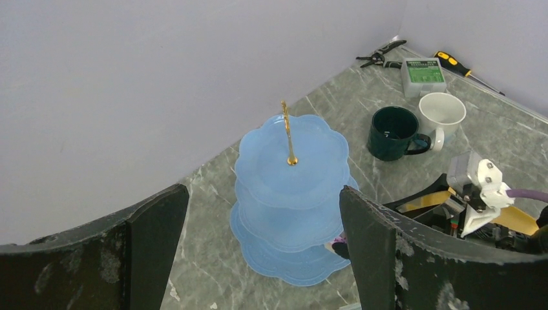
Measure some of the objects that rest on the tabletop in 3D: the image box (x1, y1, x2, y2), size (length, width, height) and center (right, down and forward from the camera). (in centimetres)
1. white mug: [418, 92, 467, 151]; [13.5, 8.6, 8.9]; [33.2, -5.7, 58.8] cm
2. dark green mug: [367, 107, 431, 161]; [11.1, 9.4, 8.5]; [25.5, -3.8, 58.8] cm

